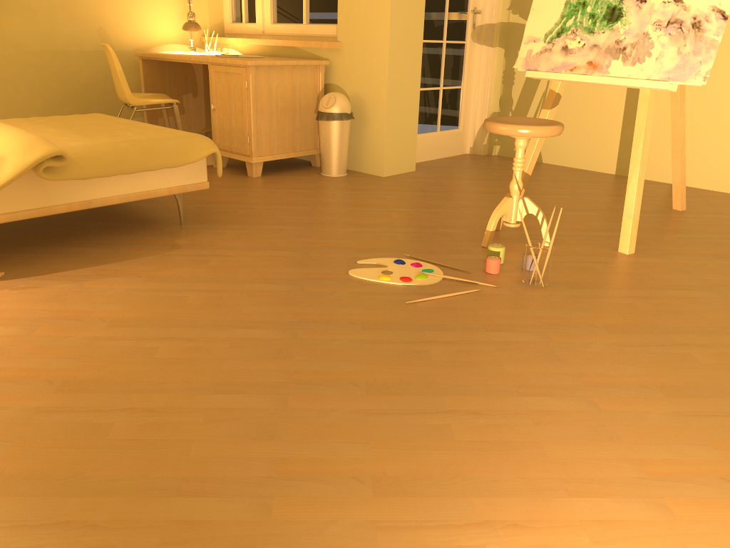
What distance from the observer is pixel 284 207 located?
3.41m

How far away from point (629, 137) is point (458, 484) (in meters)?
3.81

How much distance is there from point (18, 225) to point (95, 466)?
2029 millimetres

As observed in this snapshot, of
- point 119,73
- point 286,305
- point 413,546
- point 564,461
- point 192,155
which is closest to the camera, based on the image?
point 413,546

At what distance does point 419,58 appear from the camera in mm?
4201

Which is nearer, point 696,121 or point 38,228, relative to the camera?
point 38,228

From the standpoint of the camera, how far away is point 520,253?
2793mm

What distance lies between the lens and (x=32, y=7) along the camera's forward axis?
4.23 meters

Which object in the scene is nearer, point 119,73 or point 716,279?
point 716,279

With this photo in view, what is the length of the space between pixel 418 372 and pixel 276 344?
1.43ft

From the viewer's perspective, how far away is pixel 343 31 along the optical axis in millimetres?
4185

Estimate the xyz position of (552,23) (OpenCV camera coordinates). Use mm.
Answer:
(926, -1236, 3127)

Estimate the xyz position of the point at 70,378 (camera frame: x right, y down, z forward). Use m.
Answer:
(-0.78, 0.28, 1.68)

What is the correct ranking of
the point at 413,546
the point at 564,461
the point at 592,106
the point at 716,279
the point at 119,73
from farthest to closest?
the point at 592,106, the point at 119,73, the point at 716,279, the point at 564,461, the point at 413,546

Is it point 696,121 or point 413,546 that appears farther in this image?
point 696,121

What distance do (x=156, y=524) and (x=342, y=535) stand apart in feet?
1.16

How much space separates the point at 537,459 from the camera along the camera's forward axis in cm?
141

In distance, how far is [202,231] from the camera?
2956mm

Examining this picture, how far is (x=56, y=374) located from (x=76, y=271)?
0.82 meters

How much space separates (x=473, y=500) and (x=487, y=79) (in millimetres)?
4279

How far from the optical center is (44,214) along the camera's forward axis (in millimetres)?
2499

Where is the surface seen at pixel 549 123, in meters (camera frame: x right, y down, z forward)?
(0.82, -0.67, 2.80)

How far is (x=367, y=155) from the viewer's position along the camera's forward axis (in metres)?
4.30
